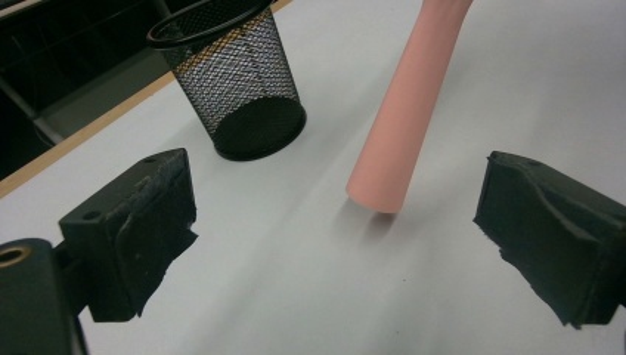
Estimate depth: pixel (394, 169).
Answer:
approx. 15.8 cm
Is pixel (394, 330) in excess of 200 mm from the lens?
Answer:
no
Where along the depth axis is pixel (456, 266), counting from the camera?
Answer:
approx. 15.1 cm
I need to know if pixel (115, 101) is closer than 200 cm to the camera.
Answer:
yes
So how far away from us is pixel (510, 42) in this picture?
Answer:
approx. 28.2 cm
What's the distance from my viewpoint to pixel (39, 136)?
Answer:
approx. 129.1 cm
